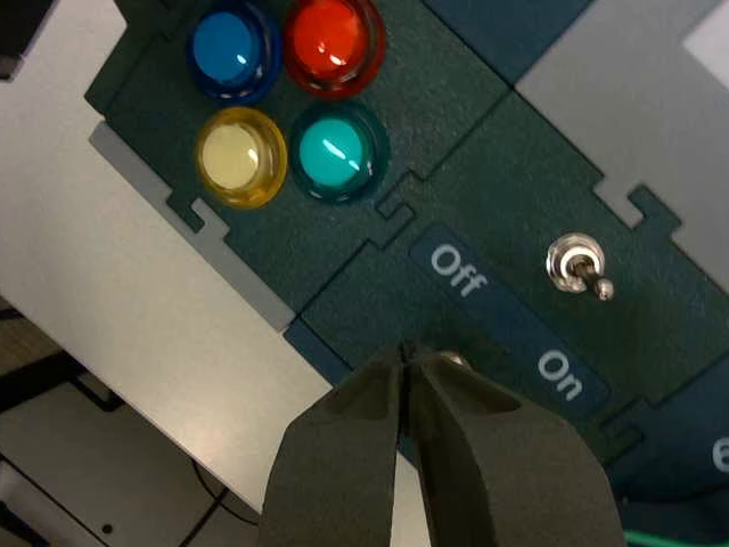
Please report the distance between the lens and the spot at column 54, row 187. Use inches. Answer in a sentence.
The spot at column 54, row 187 is at a depth of 11.2 inches.
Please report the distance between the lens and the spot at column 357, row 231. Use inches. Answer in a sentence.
The spot at column 357, row 231 is at a depth of 9.6 inches.
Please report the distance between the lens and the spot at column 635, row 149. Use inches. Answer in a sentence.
The spot at column 635, row 149 is at a depth of 8.2 inches.
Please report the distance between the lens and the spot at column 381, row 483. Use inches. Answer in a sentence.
The spot at column 381, row 483 is at a depth of 2.8 inches.
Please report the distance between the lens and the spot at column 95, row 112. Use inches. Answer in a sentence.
The spot at column 95, row 112 is at a depth of 10.6 inches.
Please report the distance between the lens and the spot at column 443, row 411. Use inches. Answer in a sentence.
The spot at column 443, row 411 is at a depth of 3.7 inches.
